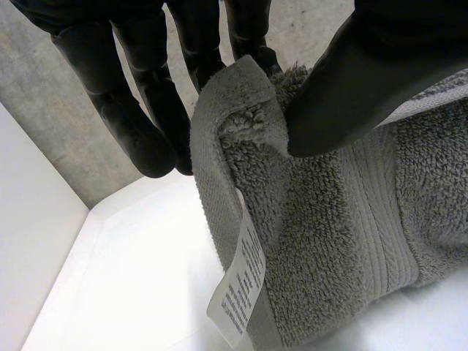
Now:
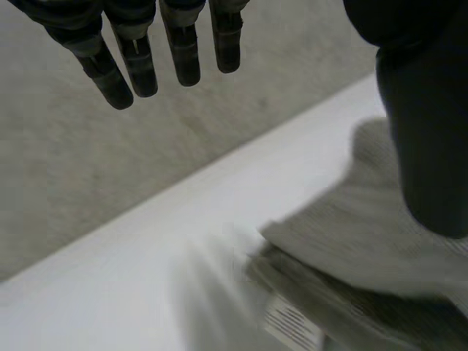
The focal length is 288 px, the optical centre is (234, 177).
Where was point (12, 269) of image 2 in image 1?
[130, 177]
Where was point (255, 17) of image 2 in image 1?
out of view
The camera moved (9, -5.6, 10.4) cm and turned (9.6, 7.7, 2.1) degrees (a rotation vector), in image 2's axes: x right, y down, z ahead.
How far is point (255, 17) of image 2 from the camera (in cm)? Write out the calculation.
In image 1: out of view, so can't triangulate
Estimated depth: about 66.9 cm
